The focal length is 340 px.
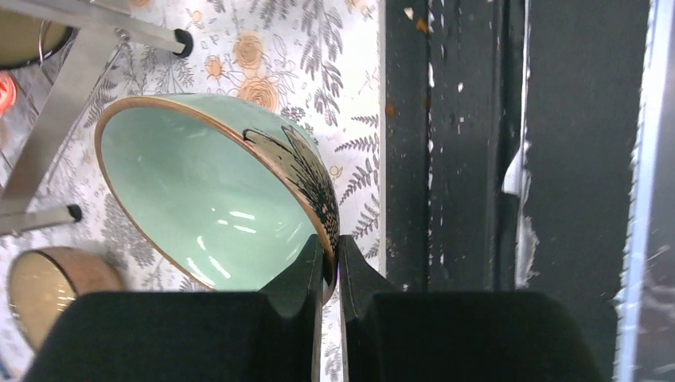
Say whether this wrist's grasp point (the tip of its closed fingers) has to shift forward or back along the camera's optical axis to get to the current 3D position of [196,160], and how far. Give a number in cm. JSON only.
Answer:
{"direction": "forward", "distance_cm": 2.5}

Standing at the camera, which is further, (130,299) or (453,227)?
(453,227)

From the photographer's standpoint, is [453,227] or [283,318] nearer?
[283,318]

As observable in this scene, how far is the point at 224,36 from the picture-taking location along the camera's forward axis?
11.59 inches

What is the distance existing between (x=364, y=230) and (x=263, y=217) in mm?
107

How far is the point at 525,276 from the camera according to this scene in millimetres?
230

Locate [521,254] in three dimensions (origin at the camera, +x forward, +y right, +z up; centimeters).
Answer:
(22.9, 12.3, -4.0)

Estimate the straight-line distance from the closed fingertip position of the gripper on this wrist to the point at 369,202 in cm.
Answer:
12.3

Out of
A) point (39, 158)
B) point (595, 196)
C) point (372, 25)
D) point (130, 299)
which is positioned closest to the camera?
point (130, 299)

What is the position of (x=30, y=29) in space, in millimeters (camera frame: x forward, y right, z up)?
(304, -276, 148)

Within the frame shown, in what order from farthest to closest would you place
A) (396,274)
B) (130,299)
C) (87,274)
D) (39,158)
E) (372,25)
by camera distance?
(87,274), (39,158), (396,274), (372,25), (130,299)

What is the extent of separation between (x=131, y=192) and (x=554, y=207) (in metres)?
0.245

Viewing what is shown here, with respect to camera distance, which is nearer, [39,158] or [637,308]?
[637,308]

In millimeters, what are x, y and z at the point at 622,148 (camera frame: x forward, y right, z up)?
(199, 167, 27)

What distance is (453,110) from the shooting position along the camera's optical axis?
23.3 cm

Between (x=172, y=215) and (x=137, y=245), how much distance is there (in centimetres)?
24.7

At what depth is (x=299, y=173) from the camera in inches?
4.69

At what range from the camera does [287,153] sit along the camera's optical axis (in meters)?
0.121

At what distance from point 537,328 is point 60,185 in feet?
1.746

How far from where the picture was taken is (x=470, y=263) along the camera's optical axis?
24.5 cm

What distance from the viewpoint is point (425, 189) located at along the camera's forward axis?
0.253 m

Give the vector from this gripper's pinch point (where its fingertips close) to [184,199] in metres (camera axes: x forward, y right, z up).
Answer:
(0.033, -0.081, 0.016)

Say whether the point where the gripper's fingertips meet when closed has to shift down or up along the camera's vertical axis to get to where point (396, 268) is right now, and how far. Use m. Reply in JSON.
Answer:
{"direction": "down", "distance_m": 0.040}

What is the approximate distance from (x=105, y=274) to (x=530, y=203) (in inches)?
16.36

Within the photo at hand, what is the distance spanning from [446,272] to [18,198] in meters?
0.423

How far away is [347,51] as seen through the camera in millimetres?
256

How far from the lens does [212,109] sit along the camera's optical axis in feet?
0.383
